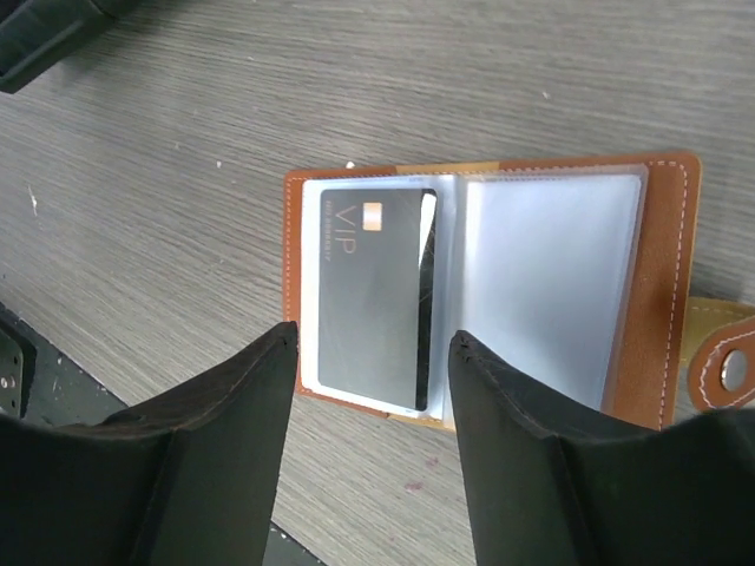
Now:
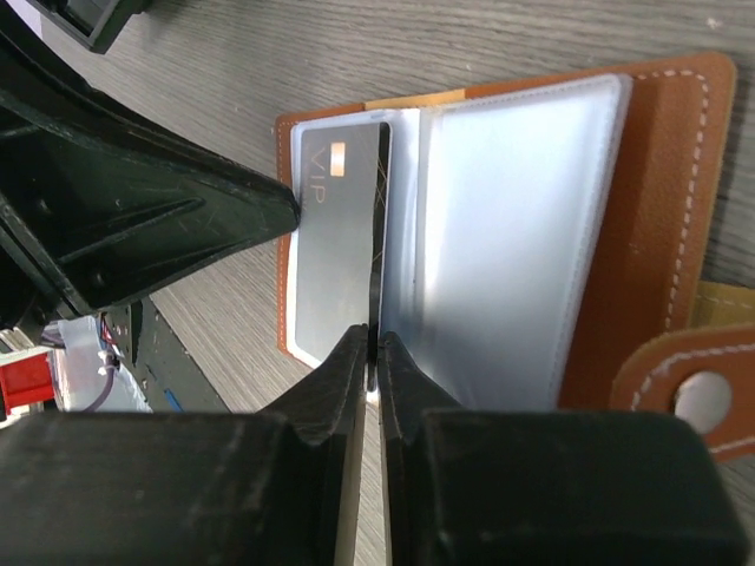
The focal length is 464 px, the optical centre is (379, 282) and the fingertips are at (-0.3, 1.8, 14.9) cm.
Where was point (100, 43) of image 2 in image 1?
[13, 83]
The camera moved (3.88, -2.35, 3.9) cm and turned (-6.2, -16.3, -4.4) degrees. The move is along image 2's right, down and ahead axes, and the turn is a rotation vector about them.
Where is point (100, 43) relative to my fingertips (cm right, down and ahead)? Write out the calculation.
In image 1: (13, 83)
Lens distortion: small
Without the rotation = (13, 83) rotated by (6.2, 16.3, 4.4) degrees = (195, 37)
Shift in x = 195 - 100 = 95 px
Pixels from centre = 195 - 379 = -184 px
Depth = (focal length * move right - pixels from centre * move ahead) / shift = (464 * 3.88 - (-184) * 3.9) / 95 = (1800.32 - (-717.6)) / 95 = 2517.92 / 95 = 26.5 cm
Right of the camera ~ -16.1 cm
Down from the camera ~ -13.9 cm
From the fingertips = (right, down, depth) - fingertips = (-16.1, -13.9, 26.5) - (-0.3, 1.8, 14.9) = (-15.8, -15.7, 11.6) cm
Is that point where the fingertips would close? no
